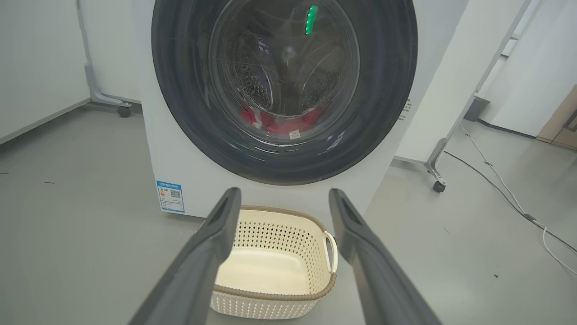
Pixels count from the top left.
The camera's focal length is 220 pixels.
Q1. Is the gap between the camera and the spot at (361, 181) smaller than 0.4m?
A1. No

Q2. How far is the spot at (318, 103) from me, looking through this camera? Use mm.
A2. 507mm

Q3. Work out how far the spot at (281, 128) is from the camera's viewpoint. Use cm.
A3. 52.7cm

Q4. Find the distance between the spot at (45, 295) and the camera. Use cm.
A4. 42.9cm

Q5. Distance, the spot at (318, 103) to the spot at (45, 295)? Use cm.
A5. 71.9cm

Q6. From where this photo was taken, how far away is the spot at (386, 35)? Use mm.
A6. 360mm

